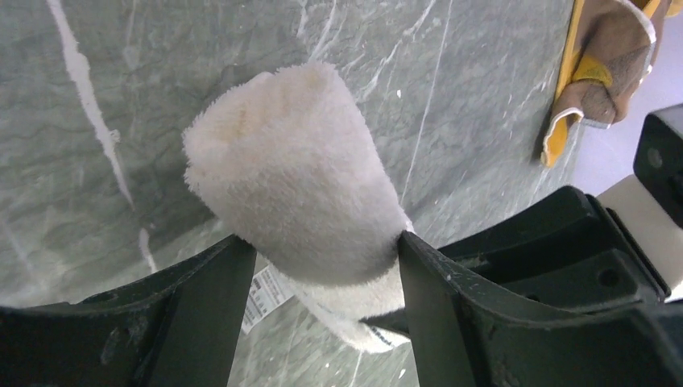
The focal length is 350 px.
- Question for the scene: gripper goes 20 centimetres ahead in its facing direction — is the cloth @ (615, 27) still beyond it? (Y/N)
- Y.
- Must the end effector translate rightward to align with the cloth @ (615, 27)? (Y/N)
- Y.
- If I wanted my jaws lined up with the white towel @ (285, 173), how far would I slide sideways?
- Estimate: 1.1 centimetres left.
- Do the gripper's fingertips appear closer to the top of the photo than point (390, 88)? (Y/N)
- N.
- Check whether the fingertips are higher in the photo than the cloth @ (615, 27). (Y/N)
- N.
